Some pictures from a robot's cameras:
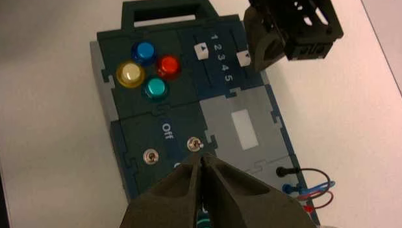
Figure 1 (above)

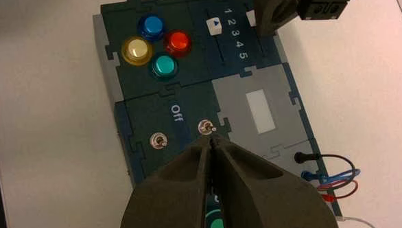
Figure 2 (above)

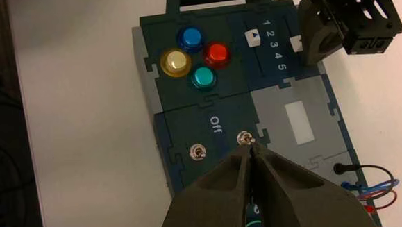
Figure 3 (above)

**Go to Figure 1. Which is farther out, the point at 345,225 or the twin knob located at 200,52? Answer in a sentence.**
Looking at the point at 345,225 and the twin knob located at 200,52, the one further back is the point at 345,225.

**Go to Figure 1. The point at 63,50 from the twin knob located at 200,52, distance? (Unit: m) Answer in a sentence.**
The straight-line distance between the point at 63,50 and the twin knob located at 200,52 is 0.201 m.

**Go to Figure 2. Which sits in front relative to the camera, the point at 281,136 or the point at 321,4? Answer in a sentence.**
Of the point at 281,136 and the point at 321,4, the lower depth value goes to the point at 321,4.

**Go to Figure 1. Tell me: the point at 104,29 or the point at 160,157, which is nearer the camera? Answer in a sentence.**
Depth-wise, of the point at 104,29 and the point at 160,157, the nearer is the point at 160,157.

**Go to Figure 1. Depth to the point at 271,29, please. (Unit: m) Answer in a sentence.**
Relative to the camera, the point at 271,29 sits at a depth of 0.279 m.

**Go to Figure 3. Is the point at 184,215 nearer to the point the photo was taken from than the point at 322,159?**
yes

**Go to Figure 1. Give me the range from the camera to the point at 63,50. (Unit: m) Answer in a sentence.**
The point at 63,50 has a depth from the camera of 0.386 m.

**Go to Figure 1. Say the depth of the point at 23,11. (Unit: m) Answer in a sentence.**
In camera coordinates, the point at 23,11 has a depth of 0.379 m.

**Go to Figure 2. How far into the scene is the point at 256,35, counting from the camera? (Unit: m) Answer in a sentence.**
The point at 256,35 appears at a camera distance of 0.361 m.

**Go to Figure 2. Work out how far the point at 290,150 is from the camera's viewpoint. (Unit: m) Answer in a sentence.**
The z-distance from the camera to the point at 290,150 is 0.350 m.

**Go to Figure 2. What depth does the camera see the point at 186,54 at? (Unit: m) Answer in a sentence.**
The estimated depth of the point at 186,54 from the camera is 0.328 m.

